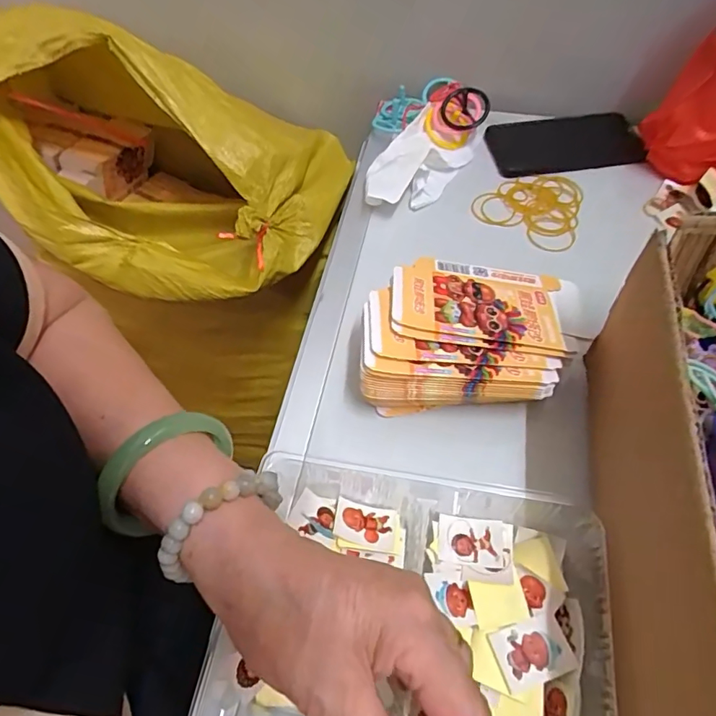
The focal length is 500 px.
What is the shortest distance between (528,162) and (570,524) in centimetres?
36.7

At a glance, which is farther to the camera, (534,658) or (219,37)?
(219,37)

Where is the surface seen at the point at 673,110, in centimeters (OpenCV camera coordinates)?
(28.8, -22.6, 45.5)

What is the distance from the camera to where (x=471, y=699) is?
188 mm

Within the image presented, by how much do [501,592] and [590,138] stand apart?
46.1 centimetres

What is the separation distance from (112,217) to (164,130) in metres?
0.205

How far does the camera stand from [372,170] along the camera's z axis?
0.500 m

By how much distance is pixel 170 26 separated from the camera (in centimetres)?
64.7

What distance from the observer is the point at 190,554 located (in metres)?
0.217

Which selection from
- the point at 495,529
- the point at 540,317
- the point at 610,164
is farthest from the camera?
the point at 610,164

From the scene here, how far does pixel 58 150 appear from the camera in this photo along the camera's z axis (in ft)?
2.154

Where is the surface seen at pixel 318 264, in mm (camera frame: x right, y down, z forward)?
(-52, -124, 662)

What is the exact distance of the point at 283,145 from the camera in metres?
0.533

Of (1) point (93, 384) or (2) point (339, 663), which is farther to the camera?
(1) point (93, 384)

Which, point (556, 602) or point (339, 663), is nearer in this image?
point (339, 663)

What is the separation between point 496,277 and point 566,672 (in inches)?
10.21

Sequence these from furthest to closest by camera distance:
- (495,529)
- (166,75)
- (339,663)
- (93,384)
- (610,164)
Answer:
(610,164)
(166,75)
(495,529)
(93,384)
(339,663)

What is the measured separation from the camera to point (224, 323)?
0.757 m

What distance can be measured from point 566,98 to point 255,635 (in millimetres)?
644

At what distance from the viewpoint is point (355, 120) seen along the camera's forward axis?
67.9cm

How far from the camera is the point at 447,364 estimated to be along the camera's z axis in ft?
1.079

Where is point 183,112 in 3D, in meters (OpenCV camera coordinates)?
(-0.166, -0.233, 0.472)

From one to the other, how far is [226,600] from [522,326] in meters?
0.251
